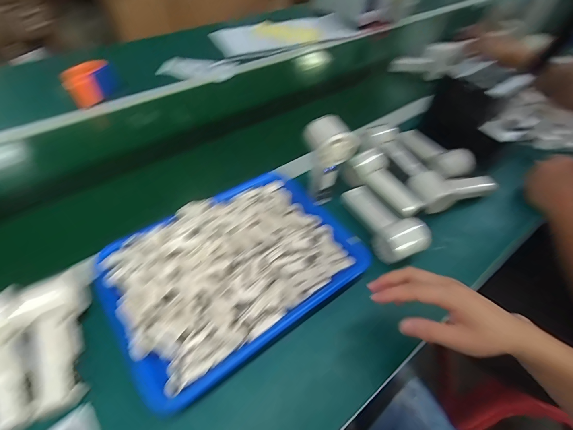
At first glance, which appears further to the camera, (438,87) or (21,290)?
(438,87)

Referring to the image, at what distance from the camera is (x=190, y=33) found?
932mm

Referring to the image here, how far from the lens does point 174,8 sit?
71.66 inches

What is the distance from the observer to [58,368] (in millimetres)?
342

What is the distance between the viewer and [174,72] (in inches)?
33.84

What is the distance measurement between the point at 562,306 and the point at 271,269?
51.8 centimetres

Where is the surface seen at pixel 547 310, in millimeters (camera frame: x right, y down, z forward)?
(465, 171, 546)

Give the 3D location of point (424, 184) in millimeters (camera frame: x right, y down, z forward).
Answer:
(258, -58, 573)

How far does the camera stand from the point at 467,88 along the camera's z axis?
25.13 inches

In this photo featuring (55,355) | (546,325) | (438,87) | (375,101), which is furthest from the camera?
(375,101)

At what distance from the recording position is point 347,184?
1.878ft

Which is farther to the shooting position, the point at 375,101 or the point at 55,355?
the point at 375,101

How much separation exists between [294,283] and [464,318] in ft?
0.71

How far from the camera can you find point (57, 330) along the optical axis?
36.0 cm

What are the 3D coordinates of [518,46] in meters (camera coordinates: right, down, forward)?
(0.692, -0.501, 0.910)

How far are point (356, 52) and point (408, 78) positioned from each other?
321 millimetres

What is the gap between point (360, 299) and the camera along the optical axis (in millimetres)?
452

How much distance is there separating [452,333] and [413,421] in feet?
0.99

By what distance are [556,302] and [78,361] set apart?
74.1 cm

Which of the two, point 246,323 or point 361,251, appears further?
point 361,251

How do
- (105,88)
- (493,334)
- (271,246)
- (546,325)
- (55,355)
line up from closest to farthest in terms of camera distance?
(493,334), (55,355), (271,246), (546,325), (105,88)

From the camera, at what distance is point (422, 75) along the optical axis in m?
0.89

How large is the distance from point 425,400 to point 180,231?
51.9cm
